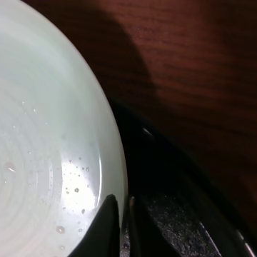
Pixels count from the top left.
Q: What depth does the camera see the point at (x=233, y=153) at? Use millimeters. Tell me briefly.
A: Somewhere near 127 millimetres.
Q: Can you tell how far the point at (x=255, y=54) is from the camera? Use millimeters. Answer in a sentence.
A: That's 131 millimetres.
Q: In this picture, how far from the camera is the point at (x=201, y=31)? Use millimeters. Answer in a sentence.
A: The point at (x=201, y=31) sits about 136 millimetres away.
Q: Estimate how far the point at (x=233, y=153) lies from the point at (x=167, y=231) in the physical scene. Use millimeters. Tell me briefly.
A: Straight line: 55 millimetres.
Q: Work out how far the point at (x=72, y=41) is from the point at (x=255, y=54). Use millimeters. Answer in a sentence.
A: It comes to 107 millimetres.
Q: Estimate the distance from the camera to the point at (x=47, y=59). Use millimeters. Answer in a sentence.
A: That's 123 millimetres.
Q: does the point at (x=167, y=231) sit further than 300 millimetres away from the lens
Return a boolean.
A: False
